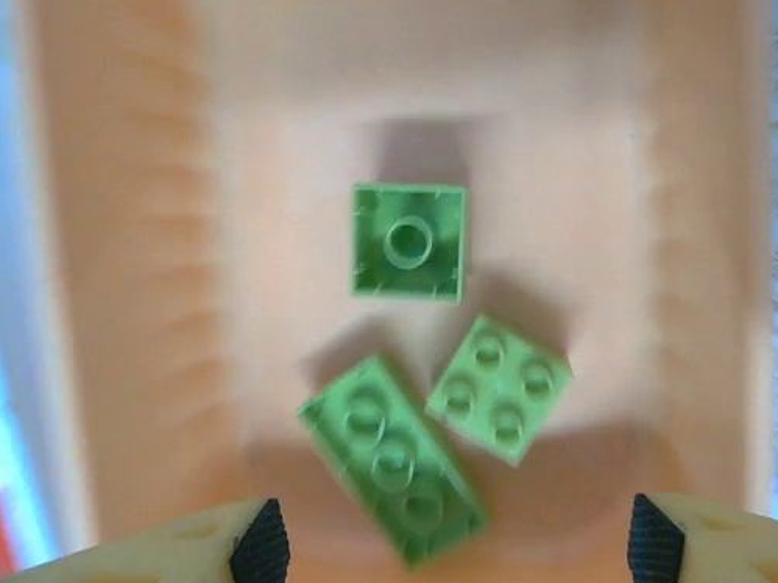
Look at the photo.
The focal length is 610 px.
1. Relative to the hand, does the orange tub located at [120, 231] fall on the left or right?
[1] right [2] left
[2] left
2. The orange tub located at [120, 231] — how far ahead of the fingertips along the approach axis?
[1] 92mm [2] 186mm
[1] 92mm
3. State the up/down offset of the orange tub located at [120, 231] from the gripper's pointing line in the gripper frame. [mm] Roughly is fine.
15mm up
